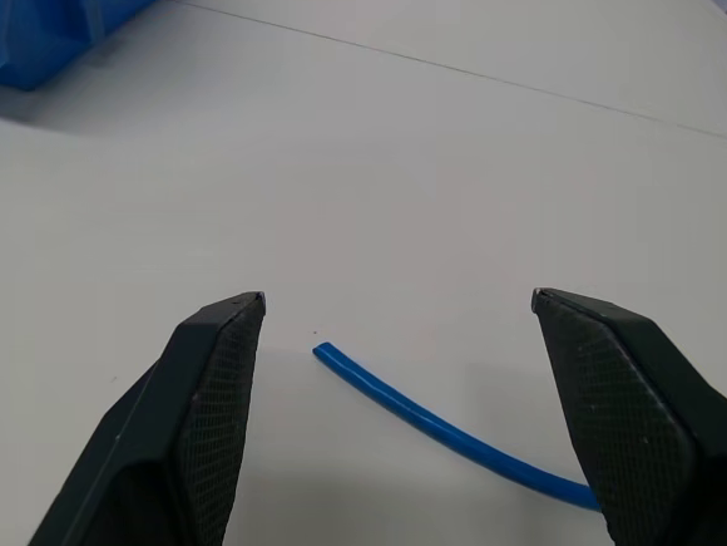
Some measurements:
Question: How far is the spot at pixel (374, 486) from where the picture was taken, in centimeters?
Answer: 12.1 centimeters.

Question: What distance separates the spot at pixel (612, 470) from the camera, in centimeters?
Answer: 7.4 centimeters.

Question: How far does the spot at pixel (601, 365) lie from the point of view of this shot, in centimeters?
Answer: 7.7 centimeters.

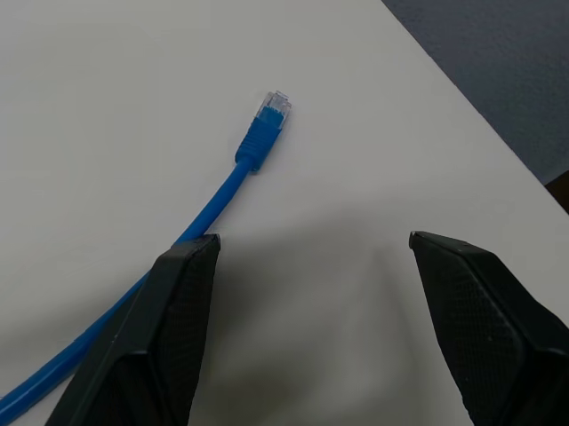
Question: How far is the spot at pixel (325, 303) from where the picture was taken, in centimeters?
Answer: 11.2 centimeters.

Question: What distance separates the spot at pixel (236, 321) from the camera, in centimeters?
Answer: 10.2 centimeters.

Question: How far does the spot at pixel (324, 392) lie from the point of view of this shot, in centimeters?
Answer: 10.0 centimeters.

